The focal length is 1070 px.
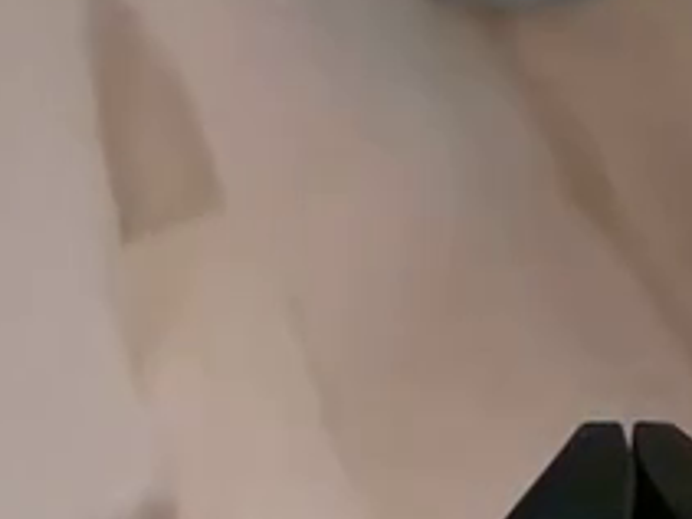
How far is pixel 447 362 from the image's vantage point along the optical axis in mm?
262

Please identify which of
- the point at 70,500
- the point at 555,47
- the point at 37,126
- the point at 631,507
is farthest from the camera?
the point at 37,126

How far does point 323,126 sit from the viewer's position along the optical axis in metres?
0.304

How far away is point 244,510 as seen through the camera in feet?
0.845

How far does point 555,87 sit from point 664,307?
73mm

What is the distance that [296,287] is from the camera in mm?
282

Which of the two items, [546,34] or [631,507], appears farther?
[546,34]

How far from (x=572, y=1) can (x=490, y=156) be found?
5.7 centimetres

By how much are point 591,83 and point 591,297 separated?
66 mm

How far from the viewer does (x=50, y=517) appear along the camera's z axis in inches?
10.59

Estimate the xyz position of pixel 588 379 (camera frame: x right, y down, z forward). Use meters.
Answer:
(0.059, 0.029, 0.251)

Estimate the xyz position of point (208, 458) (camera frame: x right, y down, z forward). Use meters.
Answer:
(-0.032, 0.048, 0.266)

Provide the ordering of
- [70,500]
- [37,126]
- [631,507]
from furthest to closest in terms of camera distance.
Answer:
[37,126] → [70,500] → [631,507]

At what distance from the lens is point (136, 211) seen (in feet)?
1.002

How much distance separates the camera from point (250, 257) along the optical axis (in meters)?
0.290

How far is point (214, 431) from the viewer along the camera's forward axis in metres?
0.269

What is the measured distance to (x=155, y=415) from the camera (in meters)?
0.275

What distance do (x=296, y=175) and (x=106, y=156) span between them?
2.24 inches

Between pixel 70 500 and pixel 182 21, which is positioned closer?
pixel 70 500

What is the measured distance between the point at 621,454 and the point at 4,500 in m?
0.214

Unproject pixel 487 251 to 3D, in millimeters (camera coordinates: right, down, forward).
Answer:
(37, -2, 274)

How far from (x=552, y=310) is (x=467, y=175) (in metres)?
0.046

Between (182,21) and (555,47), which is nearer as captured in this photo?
(555,47)
